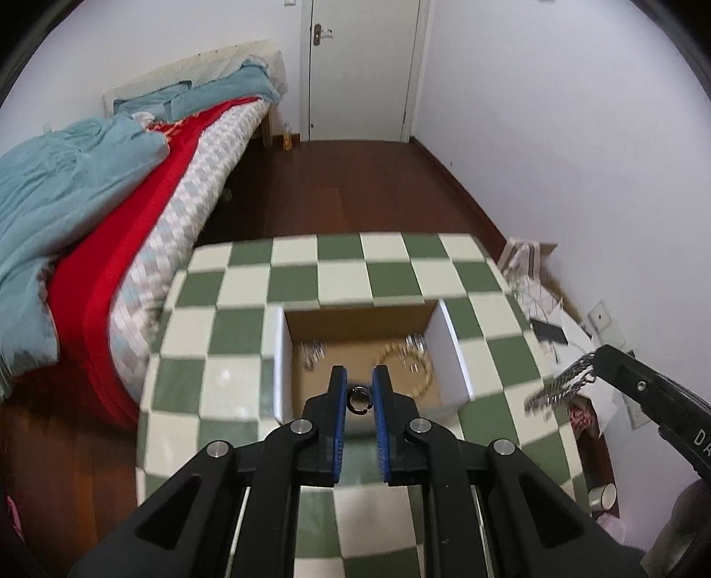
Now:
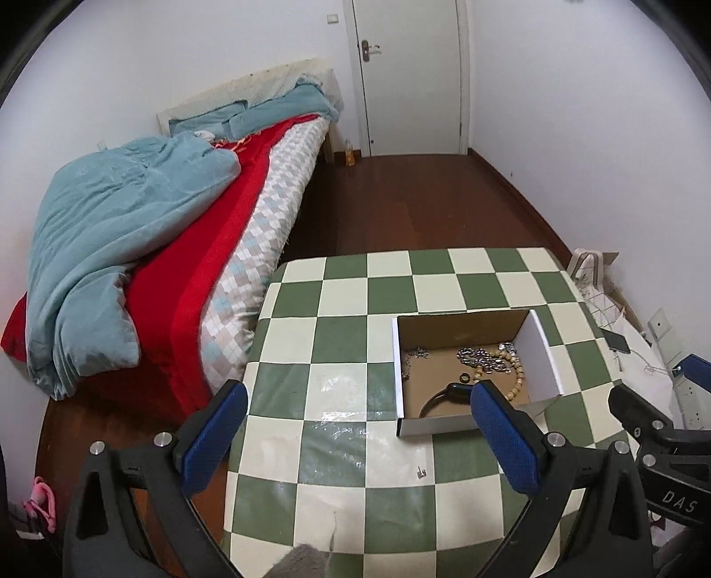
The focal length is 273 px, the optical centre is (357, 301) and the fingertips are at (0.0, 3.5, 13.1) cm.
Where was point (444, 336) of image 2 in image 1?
[343, 327]
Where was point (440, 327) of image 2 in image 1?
[338, 317]
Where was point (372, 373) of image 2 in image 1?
[266, 367]
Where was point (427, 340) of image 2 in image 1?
[325, 332]
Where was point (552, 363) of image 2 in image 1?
[460, 358]
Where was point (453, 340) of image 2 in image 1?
[354, 332]
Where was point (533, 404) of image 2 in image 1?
[444, 405]
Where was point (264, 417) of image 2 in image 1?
[164, 411]
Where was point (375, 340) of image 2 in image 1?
[271, 331]
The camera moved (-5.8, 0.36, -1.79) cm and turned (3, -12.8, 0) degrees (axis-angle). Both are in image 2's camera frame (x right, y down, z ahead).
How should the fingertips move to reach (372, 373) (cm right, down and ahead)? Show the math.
Match in image 1: (266, 367)
Lens distortion: too large to triangulate
Depth ≈ 34.0 cm
Right of the camera ≈ 1.9 cm
Down from the camera ≈ 9.2 cm
Offset = (right, down, depth) − fingertips = (1.9, 9.2, 34.0) − (0.0, 3.5, 13.1) = (1.9, 5.7, 20.9) cm
Is that point where the fingertips would close? no
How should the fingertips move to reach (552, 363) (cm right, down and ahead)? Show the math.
Match in image 1: (460, 358)
Lens distortion: too large to triangulate
Depth ≈ 24.0 cm
Right of the camera ≈ 21.5 cm
Down from the camera ≈ 6.8 cm
Offset = (right, down, depth) − fingertips = (21.5, 6.8, 24.0) − (0.0, 3.5, 13.1) = (21.5, 3.3, 10.9) cm
Is that point where the fingertips would close? no
